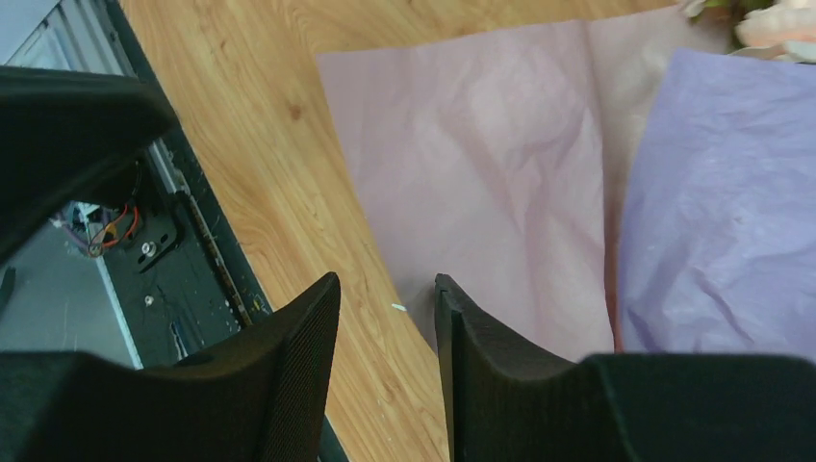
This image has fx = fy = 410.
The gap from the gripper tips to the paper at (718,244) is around 17 cm.
